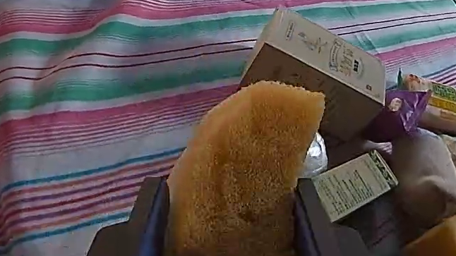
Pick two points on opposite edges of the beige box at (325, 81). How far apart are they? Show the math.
True span ≈ 10.1 cm
Edge pixels: (256, 41), (378, 113)
Span in the image = √((378 - 256)² + (113 - 41)²) = 142 px
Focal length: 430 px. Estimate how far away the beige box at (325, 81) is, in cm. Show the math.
Depth = focal length × true span / span in the image = 430 × 10.1 / 142 = 30.6 cm
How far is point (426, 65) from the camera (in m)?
0.438
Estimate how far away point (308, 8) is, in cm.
41.5
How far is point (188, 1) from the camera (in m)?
0.359
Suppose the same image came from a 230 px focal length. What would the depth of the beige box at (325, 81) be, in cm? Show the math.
Depth = focal length × true span / span in the image = 230 × 10.1 / 142 = 16.4 cm
